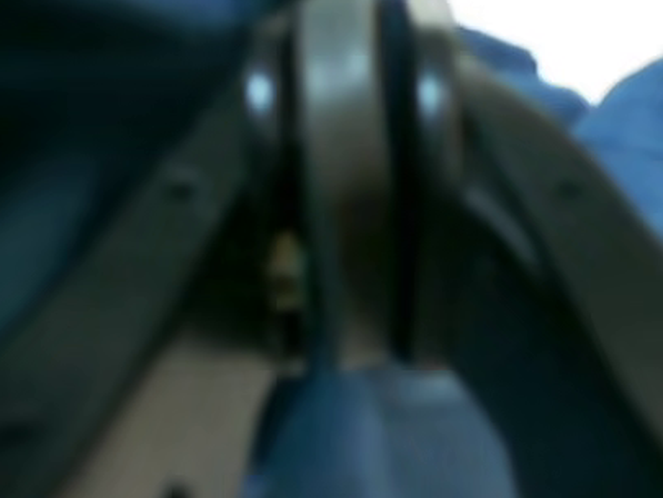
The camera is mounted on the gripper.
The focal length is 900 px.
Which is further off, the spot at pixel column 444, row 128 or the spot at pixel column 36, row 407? spot at pixel column 444, row 128
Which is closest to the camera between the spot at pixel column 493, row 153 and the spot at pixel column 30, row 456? spot at pixel column 30, row 456
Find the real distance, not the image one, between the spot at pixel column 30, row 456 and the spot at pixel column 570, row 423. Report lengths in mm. 41
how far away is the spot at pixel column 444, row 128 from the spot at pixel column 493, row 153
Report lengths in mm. 7
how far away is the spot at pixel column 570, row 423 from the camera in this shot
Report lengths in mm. 74
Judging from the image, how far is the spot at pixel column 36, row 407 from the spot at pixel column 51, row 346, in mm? 6
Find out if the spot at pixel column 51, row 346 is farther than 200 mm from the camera no
